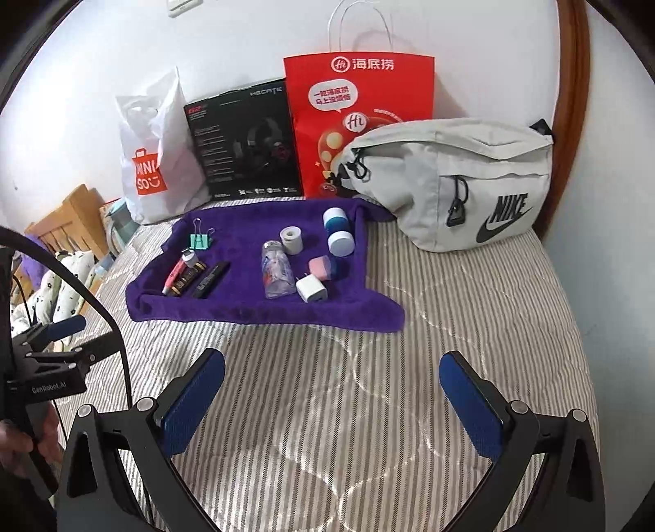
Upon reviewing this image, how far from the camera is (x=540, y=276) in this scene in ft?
1.003

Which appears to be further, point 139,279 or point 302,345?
point 139,279

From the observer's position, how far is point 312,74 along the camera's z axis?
0.280 m

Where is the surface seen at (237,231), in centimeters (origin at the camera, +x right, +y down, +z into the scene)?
(-16.9, -8.3, 41.6)

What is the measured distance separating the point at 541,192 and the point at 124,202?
0.923m

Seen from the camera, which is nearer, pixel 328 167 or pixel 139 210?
pixel 328 167

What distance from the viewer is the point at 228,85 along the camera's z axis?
0.363 meters

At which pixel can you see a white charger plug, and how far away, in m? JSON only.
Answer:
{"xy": [312, 289], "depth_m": 0.291}

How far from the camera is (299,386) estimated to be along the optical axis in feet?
0.808

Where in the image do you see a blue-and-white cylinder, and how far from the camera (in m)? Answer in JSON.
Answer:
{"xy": [338, 232], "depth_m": 0.336}

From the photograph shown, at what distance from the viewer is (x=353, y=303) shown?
10.37 inches

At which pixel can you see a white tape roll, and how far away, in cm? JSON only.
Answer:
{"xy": [292, 240], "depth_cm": 34.6}

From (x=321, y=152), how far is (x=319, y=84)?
0.119 meters

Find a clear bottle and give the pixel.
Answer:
(277, 273)

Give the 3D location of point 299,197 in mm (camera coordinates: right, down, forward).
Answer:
(-66, -159, 479)

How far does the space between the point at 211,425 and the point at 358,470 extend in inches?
6.32

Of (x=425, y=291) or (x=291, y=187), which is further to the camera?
(x=291, y=187)

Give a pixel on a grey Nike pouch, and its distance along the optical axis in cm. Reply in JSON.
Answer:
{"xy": [455, 180], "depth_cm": 26.8}

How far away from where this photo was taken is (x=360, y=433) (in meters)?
0.208

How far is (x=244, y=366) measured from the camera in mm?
263

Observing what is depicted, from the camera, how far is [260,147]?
40.1 centimetres

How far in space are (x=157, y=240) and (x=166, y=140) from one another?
21.4 centimetres
